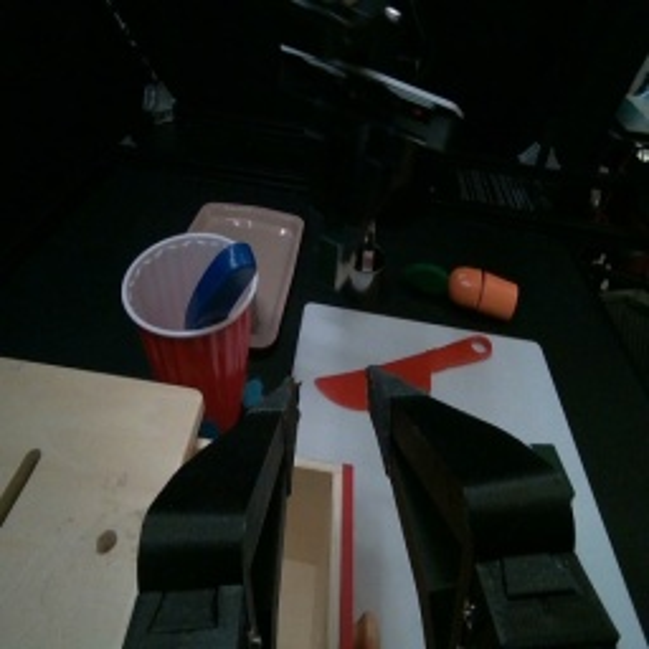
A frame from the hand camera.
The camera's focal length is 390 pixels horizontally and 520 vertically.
the spot at (128,282) camera range ... 26.4 centimeters
orange toy visible ... YES
farther item, the spot at (340,475) vs the white board at pixel (470,399) ... the white board at pixel (470,399)
the spot at (591,351) range from camera ... 40.6 centimeters
